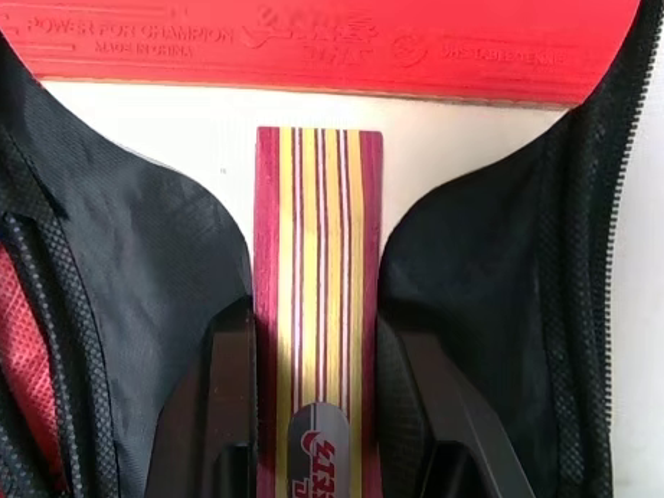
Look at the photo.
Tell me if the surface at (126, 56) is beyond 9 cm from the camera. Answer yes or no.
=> Yes.
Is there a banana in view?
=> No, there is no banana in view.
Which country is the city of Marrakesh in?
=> Marrakesh is in Morocco.
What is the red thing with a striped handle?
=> A ping-pong paddle
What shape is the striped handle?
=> Long and rectangular
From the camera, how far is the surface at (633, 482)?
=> 13.1 cm.
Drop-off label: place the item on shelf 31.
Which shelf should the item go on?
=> The item should go on shelf 31.
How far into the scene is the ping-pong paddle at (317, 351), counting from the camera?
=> 12.1 cm.
